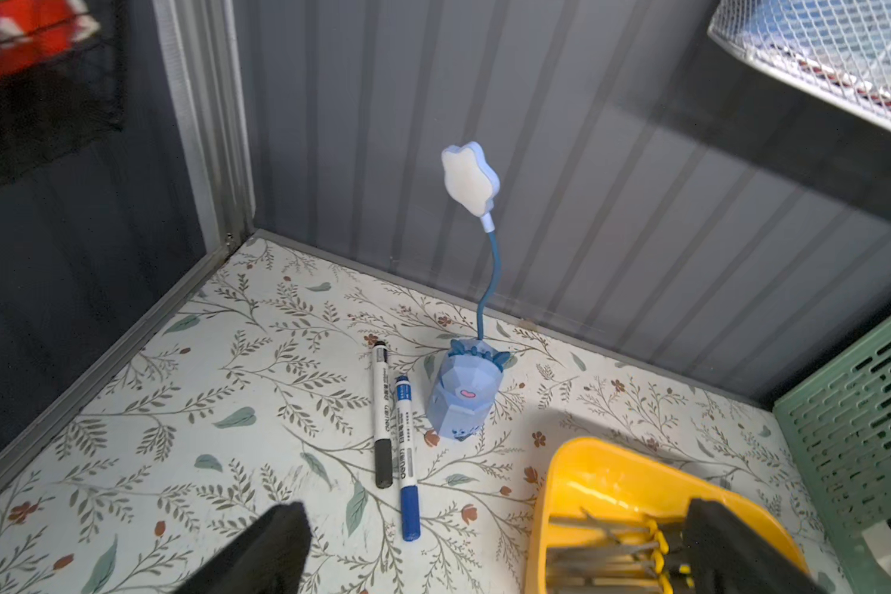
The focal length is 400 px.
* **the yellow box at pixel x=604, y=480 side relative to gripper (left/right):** Right.
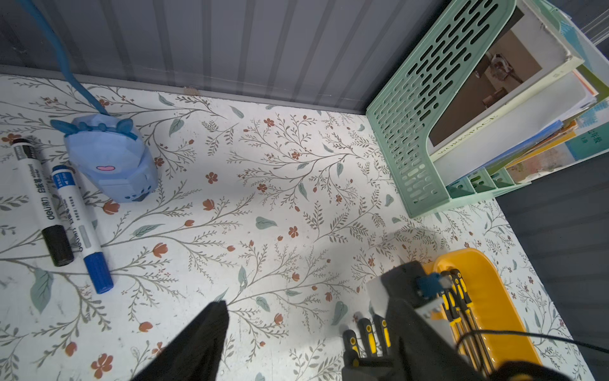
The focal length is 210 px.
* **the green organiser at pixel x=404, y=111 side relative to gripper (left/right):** Right.
